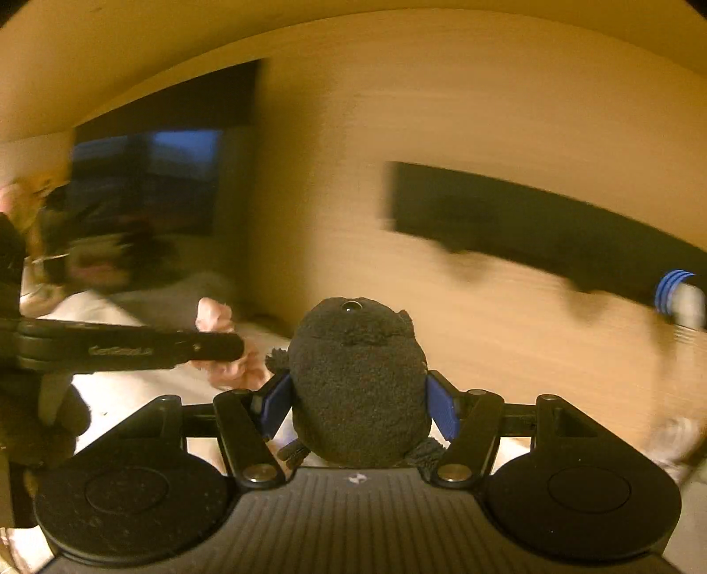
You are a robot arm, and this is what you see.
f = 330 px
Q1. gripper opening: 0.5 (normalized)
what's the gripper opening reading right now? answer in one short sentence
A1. the gripper opening reads 0.5 (normalized).

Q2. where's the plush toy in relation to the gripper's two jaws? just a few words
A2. between the two jaws

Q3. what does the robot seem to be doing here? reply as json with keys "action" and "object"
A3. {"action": "holding up", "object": "dark plush toy"}

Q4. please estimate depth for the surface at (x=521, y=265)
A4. 321 mm

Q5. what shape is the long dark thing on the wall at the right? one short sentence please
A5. it's a long, narrow rectangle.

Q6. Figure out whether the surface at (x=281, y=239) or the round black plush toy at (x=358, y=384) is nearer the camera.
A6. The round black plush toy at (x=358, y=384)

